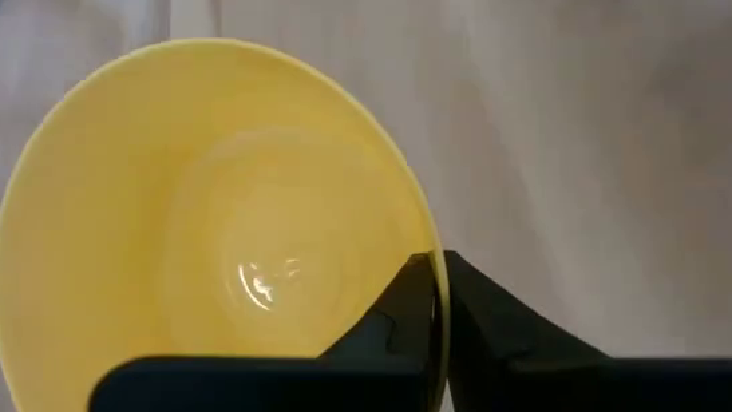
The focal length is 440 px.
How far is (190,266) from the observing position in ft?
0.50

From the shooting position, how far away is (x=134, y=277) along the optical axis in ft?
0.49

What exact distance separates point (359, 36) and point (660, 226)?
235 mm

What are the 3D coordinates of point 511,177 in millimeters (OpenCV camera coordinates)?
(87, -17, 255)

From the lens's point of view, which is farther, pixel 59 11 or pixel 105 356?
pixel 59 11

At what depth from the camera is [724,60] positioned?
0.26 meters

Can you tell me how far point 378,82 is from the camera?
301 mm

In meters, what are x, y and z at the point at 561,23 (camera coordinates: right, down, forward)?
(0.137, -0.128, 0.292)

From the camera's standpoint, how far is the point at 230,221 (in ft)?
0.49

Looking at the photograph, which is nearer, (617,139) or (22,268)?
(22,268)

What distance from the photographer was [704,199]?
22.7 centimetres

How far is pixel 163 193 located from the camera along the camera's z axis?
0.15 meters

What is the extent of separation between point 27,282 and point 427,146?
0.21 m

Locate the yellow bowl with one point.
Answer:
(213, 232)

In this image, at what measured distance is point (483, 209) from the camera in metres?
0.25

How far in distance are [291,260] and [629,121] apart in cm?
22.6

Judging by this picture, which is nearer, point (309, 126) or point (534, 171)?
point (309, 126)

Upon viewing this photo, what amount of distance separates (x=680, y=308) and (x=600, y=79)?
146mm
